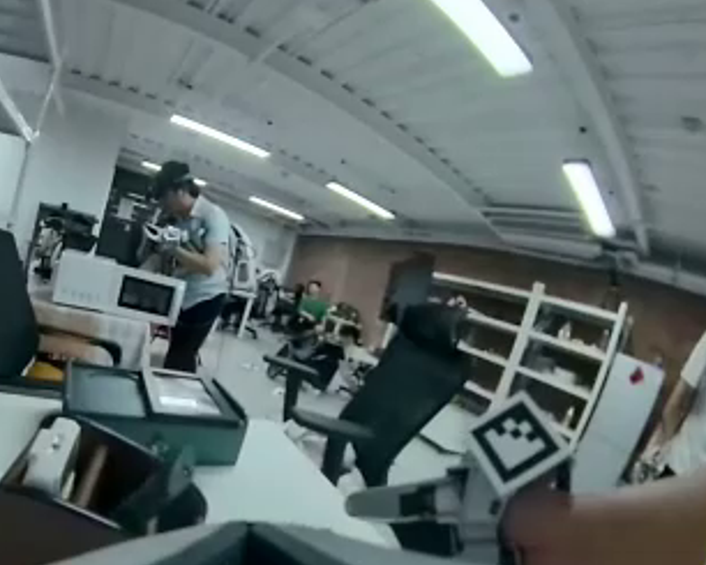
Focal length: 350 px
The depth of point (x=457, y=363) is 108 centimetres.
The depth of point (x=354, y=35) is 240 centimetres.
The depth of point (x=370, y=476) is 105 centimetres.
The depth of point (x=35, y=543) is 10 centimetres.
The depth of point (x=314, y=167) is 502 centimetres.
